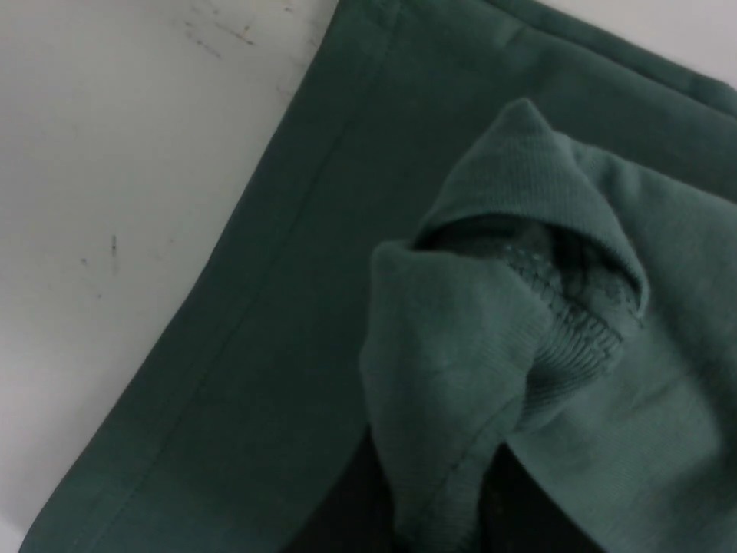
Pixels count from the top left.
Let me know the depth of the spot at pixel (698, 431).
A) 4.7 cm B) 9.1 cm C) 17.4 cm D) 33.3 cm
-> C
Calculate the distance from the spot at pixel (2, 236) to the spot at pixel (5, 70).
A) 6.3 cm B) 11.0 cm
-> A
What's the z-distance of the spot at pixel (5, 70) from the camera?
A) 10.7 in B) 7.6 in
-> A
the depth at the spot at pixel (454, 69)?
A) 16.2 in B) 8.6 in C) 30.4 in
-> B
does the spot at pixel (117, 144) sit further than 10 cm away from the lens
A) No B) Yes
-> B
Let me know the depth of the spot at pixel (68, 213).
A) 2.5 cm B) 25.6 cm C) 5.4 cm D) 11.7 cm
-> B
